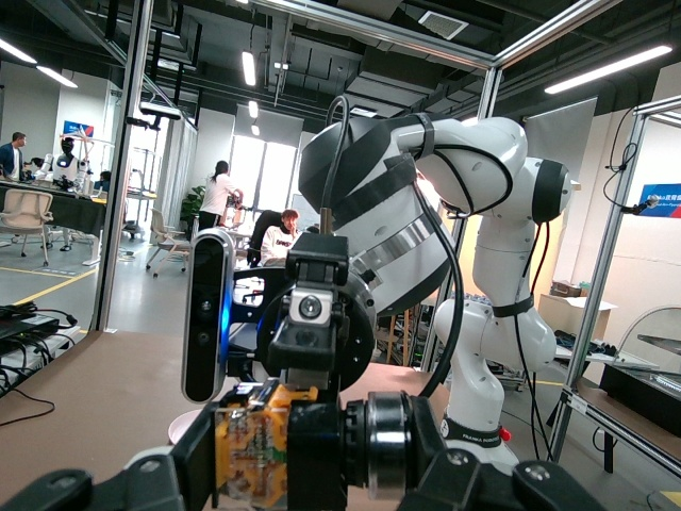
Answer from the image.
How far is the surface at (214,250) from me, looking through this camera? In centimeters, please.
Depth: 25.8 centimetres.
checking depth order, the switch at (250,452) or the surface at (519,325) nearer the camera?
The switch at (250,452), by the look of it.
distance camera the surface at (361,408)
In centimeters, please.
14.1 centimetres.
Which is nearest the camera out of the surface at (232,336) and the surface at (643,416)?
The surface at (232,336) is closer to the camera.
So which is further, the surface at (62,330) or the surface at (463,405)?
Farther: the surface at (62,330)
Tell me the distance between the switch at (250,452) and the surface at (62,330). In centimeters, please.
They're about 140.3 centimetres apart.
